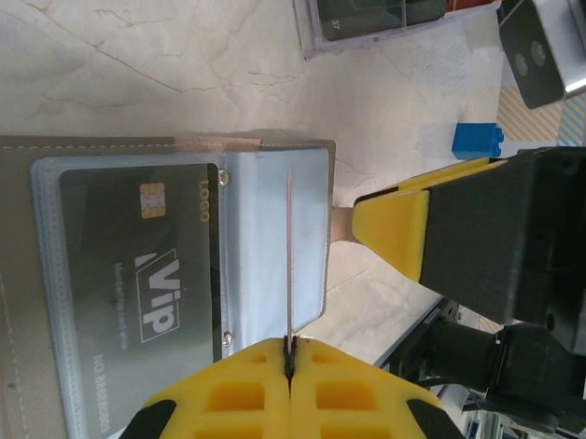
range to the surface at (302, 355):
78 millimetres
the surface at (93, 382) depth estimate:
114 millimetres
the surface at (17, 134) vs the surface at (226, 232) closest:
the surface at (17, 134)
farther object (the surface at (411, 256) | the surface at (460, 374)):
the surface at (460, 374)
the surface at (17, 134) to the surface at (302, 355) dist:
93 millimetres
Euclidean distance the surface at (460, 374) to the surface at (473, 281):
295 millimetres
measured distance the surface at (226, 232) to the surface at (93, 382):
67 millimetres
